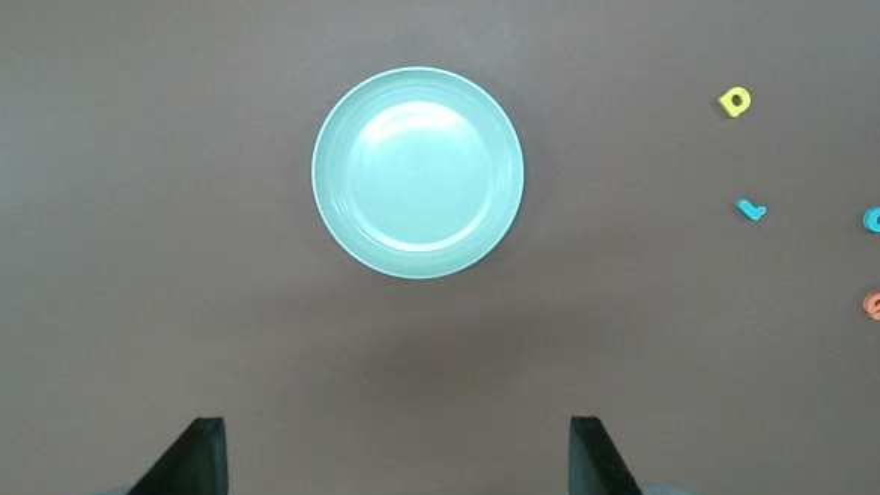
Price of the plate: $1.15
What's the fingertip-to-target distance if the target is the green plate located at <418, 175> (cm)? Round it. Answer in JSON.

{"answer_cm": 41}

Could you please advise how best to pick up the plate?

Grip it gently by the rim.

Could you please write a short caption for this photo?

A shiny round plate and a few small colourful pieces rest on a plain grey-brown surface.

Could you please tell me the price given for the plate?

$1.15

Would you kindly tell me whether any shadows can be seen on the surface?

Yes, soft, blurry shadows.

